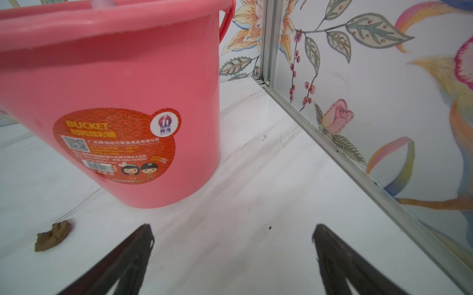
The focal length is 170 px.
From the hand's current position, the coral-pink bucket near [115, 76] is to the left.
To be level with the coral-pink bucket near [115, 76], the gripper must still advance 0.038 m.
The TCP, moving up or down in the tool frame to center on the coral-pink bucket near [115, 76], needs to go 0.077 m up.
